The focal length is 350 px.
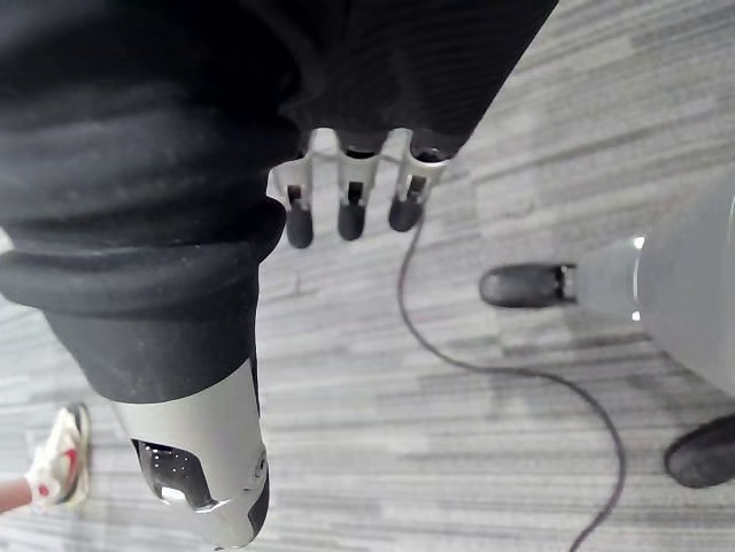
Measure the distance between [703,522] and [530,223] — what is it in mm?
487

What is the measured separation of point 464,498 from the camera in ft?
1.915

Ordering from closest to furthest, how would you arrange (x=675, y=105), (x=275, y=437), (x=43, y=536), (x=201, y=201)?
(x=201, y=201), (x=675, y=105), (x=275, y=437), (x=43, y=536)

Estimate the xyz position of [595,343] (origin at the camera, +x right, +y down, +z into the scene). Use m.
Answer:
(0.362, 0.082, 0.525)

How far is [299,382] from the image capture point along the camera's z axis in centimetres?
72.6

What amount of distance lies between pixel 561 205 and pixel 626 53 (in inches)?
10.01

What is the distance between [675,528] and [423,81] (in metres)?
0.701

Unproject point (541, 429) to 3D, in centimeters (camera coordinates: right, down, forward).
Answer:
(29.1, 22.2, 54.7)

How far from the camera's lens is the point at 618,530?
49.9cm

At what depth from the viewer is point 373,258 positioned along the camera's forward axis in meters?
0.676

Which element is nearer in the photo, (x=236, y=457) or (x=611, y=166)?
(x=236, y=457)

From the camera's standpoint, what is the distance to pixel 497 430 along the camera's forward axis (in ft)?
1.873

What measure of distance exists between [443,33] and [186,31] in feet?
0.155

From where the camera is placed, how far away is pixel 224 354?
0.208 feet

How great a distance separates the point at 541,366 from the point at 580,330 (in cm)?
8.0

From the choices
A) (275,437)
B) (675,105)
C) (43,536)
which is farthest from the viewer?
(43,536)

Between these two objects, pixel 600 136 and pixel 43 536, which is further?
pixel 43 536

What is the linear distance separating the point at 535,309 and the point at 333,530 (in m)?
0.562

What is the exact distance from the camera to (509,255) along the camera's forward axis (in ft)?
1.901

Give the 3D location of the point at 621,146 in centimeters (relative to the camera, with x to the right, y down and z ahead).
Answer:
(40.4, -21.8, 52.6)

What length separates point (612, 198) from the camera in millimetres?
526

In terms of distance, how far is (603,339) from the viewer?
1.711 ft

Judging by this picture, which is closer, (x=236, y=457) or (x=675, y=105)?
(x=236, y=457)
